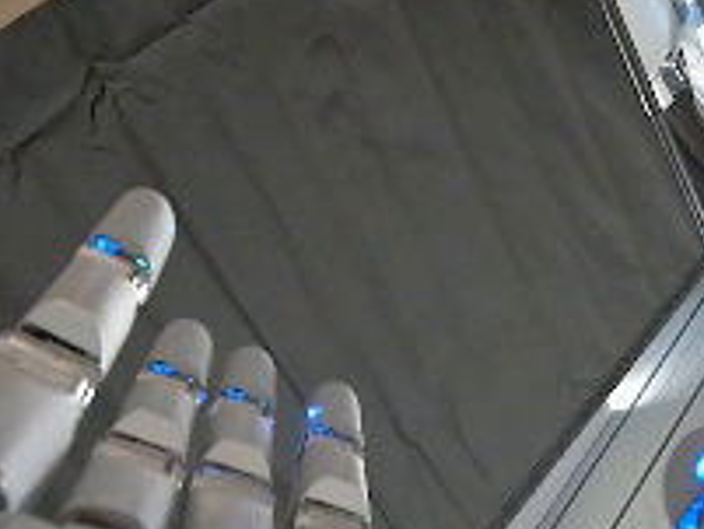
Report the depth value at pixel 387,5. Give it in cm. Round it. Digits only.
104
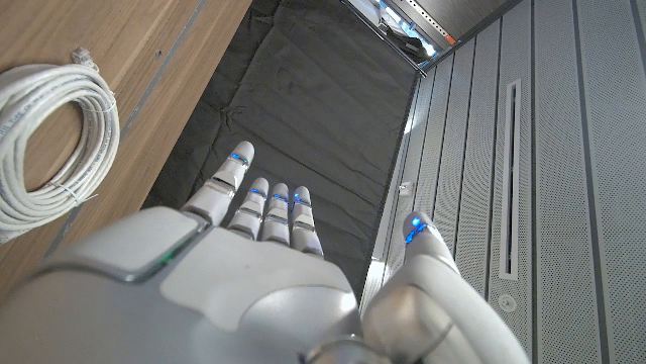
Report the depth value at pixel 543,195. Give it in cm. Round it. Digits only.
118
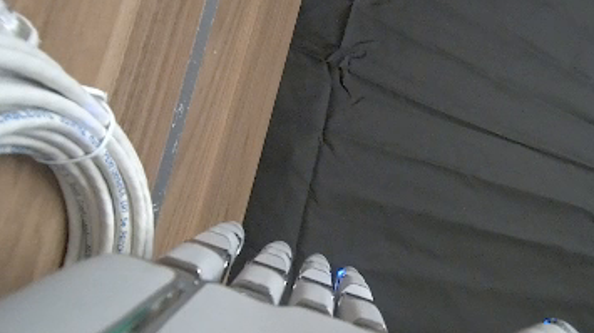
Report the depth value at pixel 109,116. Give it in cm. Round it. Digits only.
16
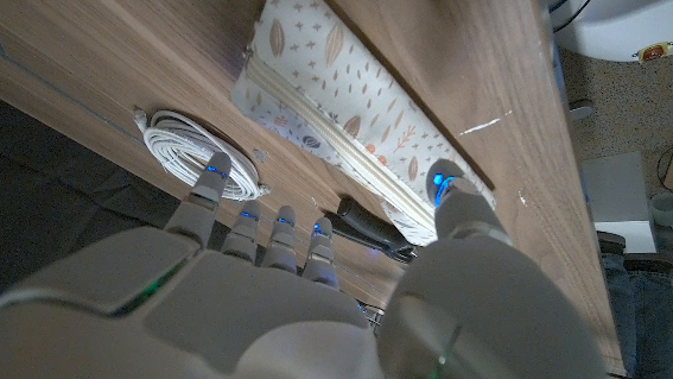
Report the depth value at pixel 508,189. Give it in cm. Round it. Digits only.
21
